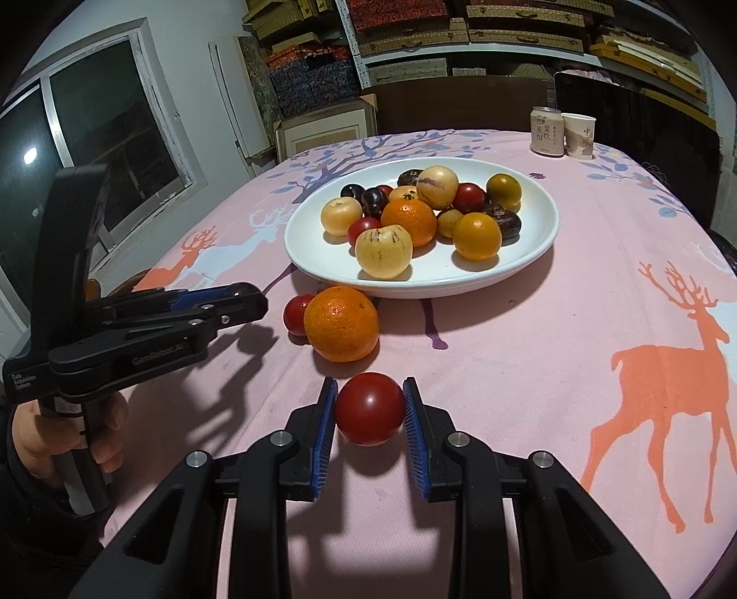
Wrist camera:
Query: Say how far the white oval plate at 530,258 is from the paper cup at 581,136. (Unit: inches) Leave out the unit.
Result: 16.7
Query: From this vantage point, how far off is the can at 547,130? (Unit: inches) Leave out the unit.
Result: 13.5
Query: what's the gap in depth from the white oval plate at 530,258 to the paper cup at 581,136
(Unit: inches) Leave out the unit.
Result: 6.4
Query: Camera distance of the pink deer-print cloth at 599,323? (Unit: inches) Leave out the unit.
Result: 5.9
